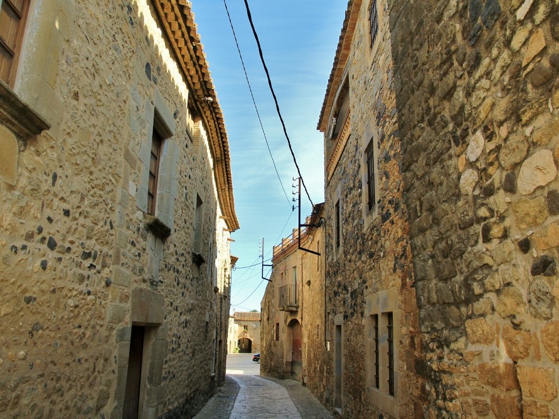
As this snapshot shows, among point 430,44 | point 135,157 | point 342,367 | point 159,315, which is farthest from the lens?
point 342,367

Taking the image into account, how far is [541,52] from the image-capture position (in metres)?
2.25

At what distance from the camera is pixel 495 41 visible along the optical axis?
270cm

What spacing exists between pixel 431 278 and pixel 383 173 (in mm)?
2844

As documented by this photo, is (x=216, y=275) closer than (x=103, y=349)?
No

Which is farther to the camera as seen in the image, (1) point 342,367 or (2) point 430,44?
(1) point 342,367

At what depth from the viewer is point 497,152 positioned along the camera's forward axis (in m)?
2.65

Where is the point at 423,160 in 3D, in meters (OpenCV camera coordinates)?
(1.19, -0.40, 3.76)

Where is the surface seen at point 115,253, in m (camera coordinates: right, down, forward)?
(-1.69, 0.46, 4.57)

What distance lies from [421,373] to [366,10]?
6.21 meters

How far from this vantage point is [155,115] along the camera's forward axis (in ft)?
19.9

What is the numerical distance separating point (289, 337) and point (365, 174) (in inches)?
592

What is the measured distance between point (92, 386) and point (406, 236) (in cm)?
362

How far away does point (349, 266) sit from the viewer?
28.3 feet

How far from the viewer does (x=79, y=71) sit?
3731mm

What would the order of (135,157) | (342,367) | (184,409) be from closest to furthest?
(135,157) → (184,409) → (342,367)

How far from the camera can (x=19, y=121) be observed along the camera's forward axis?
281cm

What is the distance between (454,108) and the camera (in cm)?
323

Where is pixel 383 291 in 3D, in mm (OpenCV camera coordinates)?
(1359, 1085, 5961)

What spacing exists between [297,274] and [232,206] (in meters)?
5.87

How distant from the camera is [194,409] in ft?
28.7

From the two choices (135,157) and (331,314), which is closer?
(135,157)

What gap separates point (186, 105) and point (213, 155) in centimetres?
334
